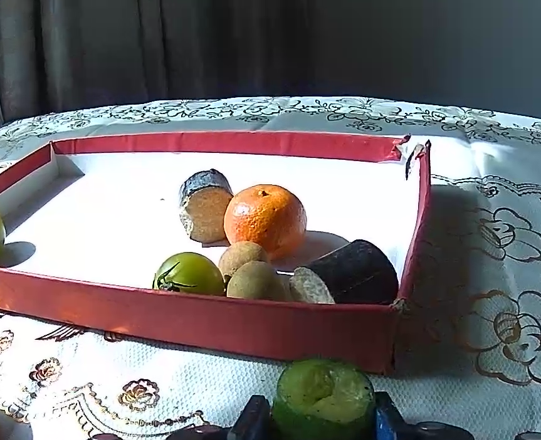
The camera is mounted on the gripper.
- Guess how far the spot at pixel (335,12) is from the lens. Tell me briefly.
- The spot at pixel (335,12) sits 118.4 cm from the camera.
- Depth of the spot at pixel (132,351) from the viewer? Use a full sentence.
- Looking through the camera, the spot at pixel (132,351) is about 20.2 cm away.
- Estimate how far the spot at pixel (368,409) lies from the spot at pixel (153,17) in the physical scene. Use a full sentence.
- The spot at pixel (368,409) lies at a distance from the spot at pixel (153,17) of about 92.4 cm.
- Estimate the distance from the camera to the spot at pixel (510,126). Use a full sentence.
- From the lens, the spot at pixel (510,126) is about 48.3 cm away.
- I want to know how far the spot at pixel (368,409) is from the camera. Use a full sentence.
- The picture puts the spot at pixel (368,409) at a depth of 11.7 cm.
